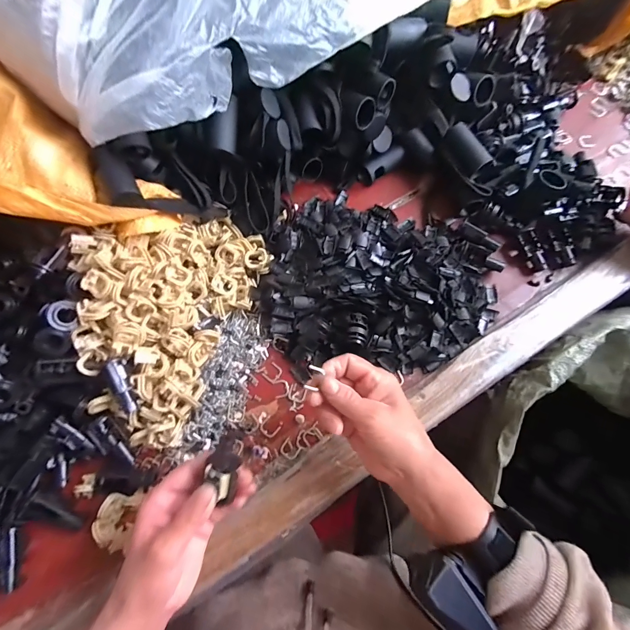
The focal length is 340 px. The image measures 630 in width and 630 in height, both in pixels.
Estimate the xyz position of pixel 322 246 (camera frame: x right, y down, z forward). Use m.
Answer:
(0.009, -0.079, 0.390)

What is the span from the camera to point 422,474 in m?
0.254

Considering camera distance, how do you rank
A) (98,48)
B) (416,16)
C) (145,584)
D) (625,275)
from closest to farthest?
(145,584)
(98,48)
(416,16)
(625,275)

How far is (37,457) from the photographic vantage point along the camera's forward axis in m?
0.312

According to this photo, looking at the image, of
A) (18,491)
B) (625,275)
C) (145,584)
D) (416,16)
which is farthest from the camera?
(625,275)

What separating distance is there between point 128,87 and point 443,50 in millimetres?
316

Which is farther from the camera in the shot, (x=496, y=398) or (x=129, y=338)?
(x=496, y=398)

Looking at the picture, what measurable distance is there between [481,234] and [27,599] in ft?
1.942

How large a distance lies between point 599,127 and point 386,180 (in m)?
0.331

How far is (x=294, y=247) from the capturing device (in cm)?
40.6

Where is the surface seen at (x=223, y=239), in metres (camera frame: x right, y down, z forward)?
(-0.107, -0.088, 0.392)

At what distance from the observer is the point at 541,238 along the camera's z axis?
0.418 metres

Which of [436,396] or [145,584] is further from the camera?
[436,396]

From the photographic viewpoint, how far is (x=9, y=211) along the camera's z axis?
288mm

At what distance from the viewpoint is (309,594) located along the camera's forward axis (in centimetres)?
32.7

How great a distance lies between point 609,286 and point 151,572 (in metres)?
0.517

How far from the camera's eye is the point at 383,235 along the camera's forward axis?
41.4 cm

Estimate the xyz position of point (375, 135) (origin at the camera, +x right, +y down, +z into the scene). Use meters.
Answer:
(0.071, -0.211, 0.396)

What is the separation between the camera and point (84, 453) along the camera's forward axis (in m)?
0.324

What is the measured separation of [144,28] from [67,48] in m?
0.061

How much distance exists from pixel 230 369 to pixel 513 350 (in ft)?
1.004

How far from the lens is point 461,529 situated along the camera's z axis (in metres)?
0.249

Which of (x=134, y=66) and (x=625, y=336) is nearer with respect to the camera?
(x=134, y=66)
